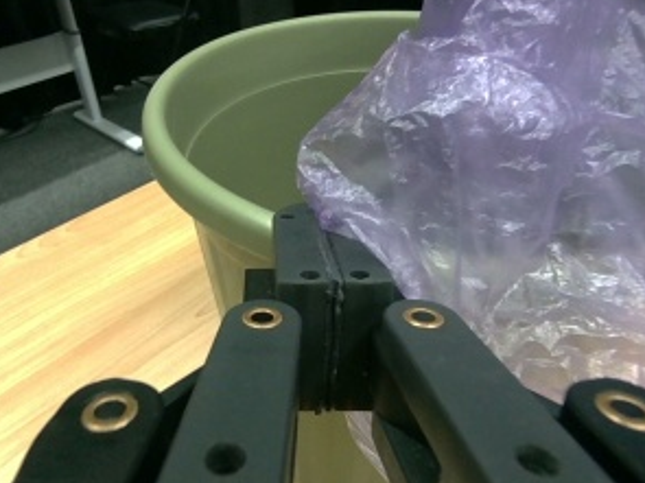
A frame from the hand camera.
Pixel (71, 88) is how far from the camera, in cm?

It's roughly 200.2 cm from the lens.

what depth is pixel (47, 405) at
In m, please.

It's about 0.284 m away.

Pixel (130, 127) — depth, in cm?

Close to 191.1 cm.

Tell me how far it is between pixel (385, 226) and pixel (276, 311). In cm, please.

Close to 3.7 cm.

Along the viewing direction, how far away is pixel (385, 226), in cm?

10.3 cm or so.

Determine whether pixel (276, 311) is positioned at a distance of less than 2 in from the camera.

Nope.

